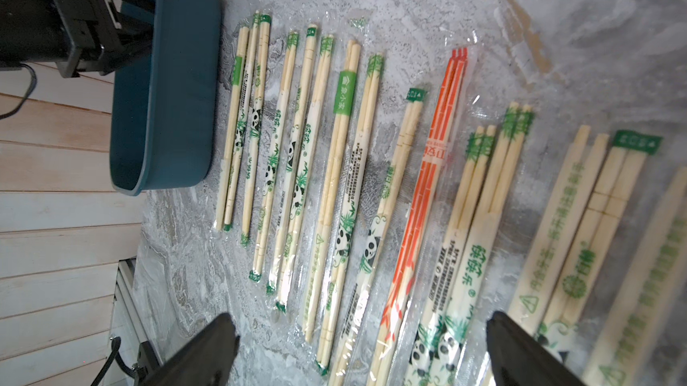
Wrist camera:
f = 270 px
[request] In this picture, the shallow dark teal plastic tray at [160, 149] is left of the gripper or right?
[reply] Left, no doubt.
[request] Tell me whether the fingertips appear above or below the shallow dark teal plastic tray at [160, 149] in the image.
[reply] The fingertips appear below the shallow dark teal plastic tray at [160, 149] in the image.
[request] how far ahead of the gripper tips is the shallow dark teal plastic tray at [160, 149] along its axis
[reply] 178 millimetres along the approach axis.
